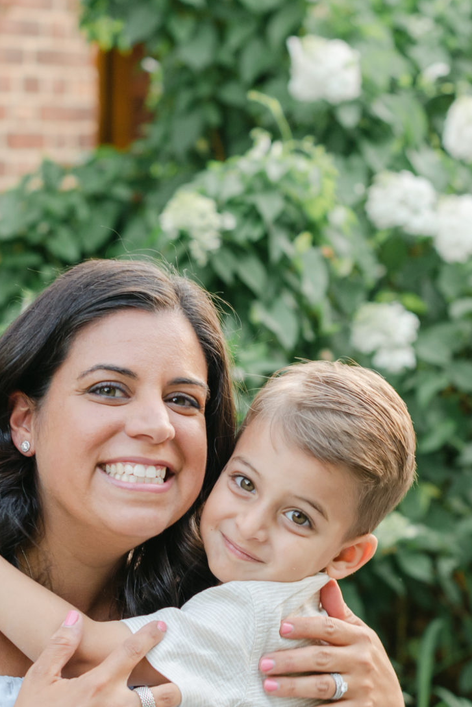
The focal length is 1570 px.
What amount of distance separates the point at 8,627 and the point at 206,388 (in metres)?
0.43

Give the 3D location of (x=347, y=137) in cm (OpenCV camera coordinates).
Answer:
(30, -58, 434)

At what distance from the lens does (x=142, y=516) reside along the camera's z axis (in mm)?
2000

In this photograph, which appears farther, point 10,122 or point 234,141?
point 10,122

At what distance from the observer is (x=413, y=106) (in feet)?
14.3

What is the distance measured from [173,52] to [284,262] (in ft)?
3.24

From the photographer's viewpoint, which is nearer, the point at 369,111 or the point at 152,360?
the point at 152,360

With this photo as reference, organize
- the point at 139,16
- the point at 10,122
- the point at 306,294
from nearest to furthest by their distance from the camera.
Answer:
1. the point at 306,294
2. the point at 139,16
3. the point at 10,122

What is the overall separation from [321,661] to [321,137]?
2549 millimetres

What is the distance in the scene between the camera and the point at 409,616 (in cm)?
428

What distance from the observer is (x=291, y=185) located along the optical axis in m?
3.83

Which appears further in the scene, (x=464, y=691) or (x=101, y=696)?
(x=464, y=691)

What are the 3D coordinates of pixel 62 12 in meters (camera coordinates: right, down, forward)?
(-0.70, -1.35, 6.42)

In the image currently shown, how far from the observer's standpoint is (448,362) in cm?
399

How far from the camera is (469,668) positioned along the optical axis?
163 inches

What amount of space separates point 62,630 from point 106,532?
0.67 ft

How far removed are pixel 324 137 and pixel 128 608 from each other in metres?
2.36

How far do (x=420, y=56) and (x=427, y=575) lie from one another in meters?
1.54

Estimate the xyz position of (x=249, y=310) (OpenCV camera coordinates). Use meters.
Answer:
(0.03, -0.10, 3.83)

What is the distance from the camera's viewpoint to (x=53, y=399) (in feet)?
6.76

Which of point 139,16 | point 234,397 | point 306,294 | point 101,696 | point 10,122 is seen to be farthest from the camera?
point 10,122

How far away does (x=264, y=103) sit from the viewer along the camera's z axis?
13.9ft

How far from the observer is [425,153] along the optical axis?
171 inches
